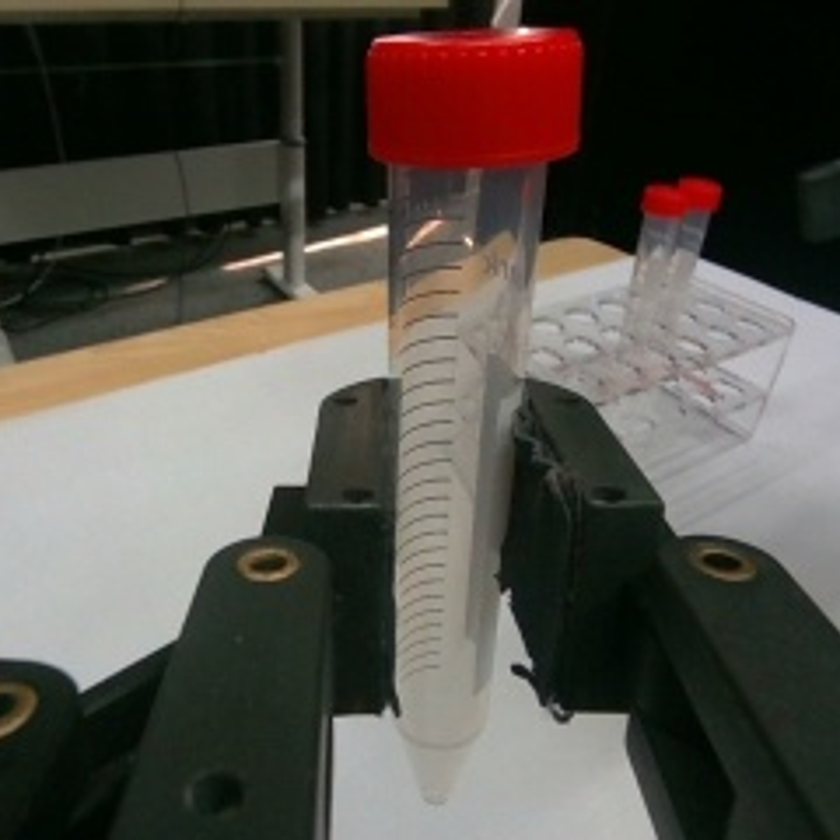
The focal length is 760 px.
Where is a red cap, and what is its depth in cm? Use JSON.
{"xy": [474, 89], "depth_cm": 6.7}
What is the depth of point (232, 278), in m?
2.089
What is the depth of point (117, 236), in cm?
219.7
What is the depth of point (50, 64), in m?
1.710
